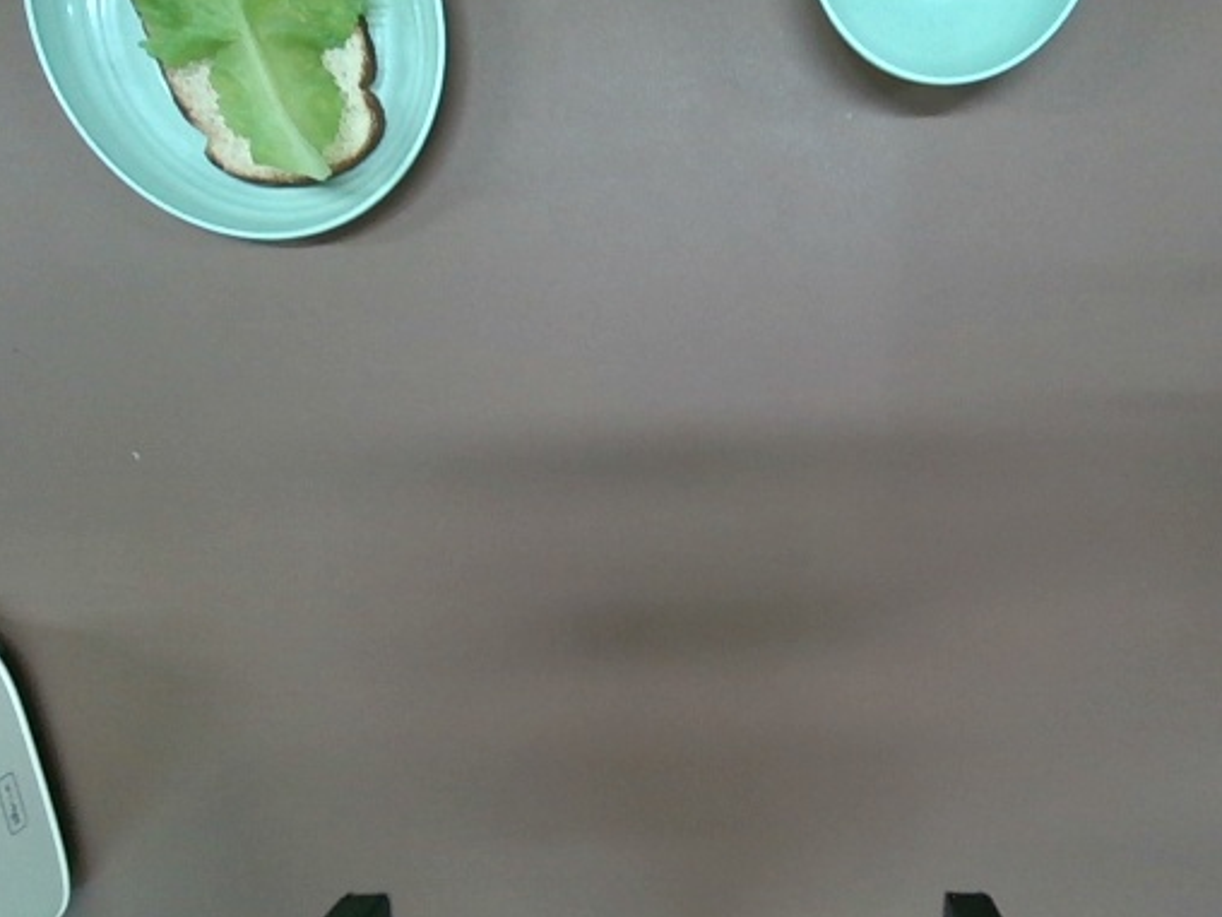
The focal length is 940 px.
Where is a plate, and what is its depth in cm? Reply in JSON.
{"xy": [932, 27], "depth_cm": 45.9}
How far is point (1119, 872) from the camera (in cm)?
62.9
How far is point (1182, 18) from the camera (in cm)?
47.4
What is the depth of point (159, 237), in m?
0.50
